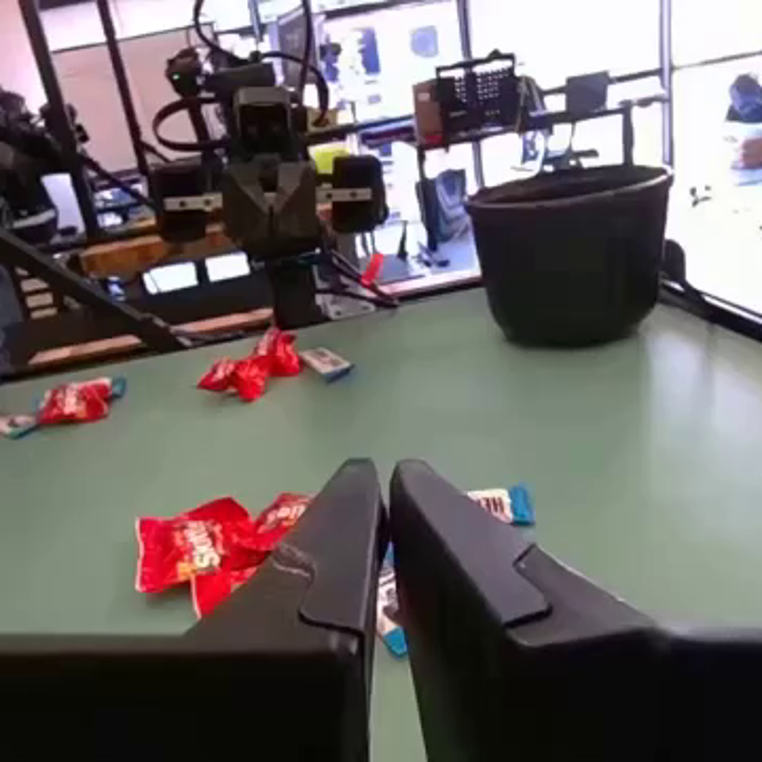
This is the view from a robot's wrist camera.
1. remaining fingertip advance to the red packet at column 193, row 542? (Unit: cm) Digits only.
25.4
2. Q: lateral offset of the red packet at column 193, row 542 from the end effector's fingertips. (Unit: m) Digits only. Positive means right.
-0.093
